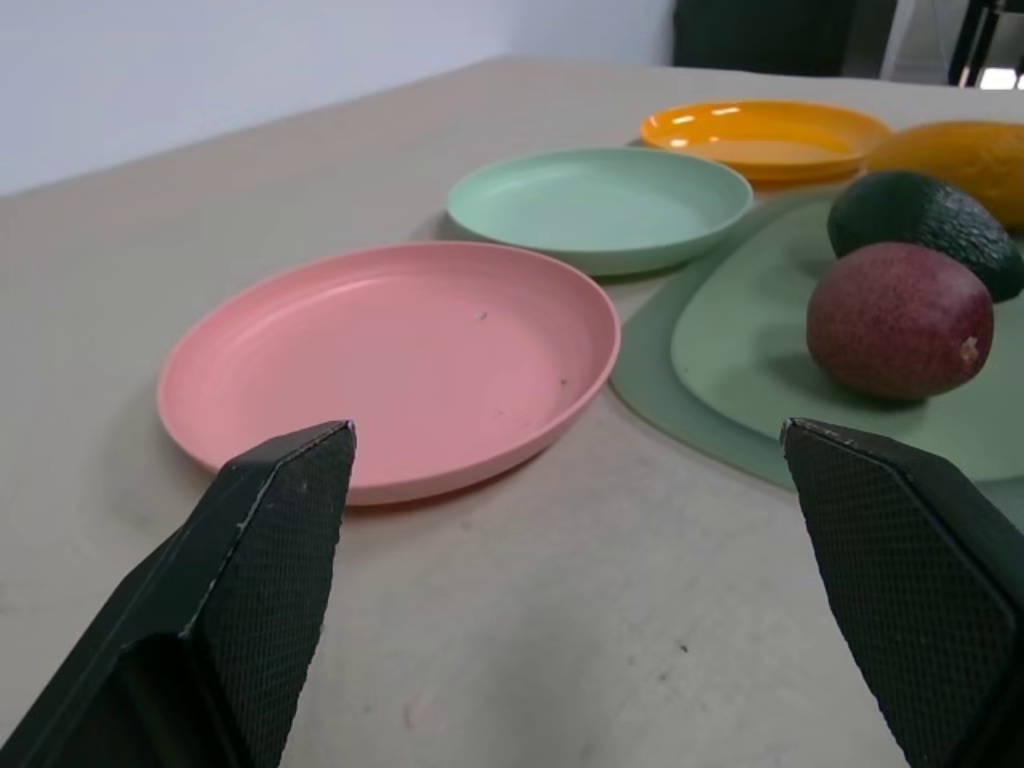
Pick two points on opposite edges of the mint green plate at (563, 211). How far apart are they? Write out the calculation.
True size ≈ 17.8 cm
Opposite edges: (448, 211), (744, 211)
Apparent size = 744 − 448 = 296 px
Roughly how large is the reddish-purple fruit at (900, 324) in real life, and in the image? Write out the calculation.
True size ≈ 5.6 cm
Opposite edges: (900, 244), (900, 399)
Apparent size = 399 − 244 = 155 px
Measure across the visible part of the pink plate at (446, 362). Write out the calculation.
True size ≈ 17.8 cm
Opposite edges: (163, 419), (618, 328)
Apparent size = √((618 − 163)² + (419 − 328)²) = 464 px
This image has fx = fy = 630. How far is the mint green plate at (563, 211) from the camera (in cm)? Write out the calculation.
Distance = focal length × true size / apparent size = 630 × 17.8 / 296 = 37.9 cm
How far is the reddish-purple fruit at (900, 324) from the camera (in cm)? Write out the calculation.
Distance = focal length × true size / apparent size = 630 × 5.6 / 155 = 22.8 cm
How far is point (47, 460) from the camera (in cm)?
24.6
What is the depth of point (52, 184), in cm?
57.0
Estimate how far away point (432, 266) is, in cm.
34.6
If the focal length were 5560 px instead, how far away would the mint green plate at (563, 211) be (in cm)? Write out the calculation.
Distance = focal length × true size / apparent size = 5560 × 17.8 / 296 = 334.4 cm
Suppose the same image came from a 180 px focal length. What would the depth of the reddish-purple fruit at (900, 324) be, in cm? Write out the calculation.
Distance = focal length × true size / apparent size = 180 × 5.6 / 155 = 6.5 cm
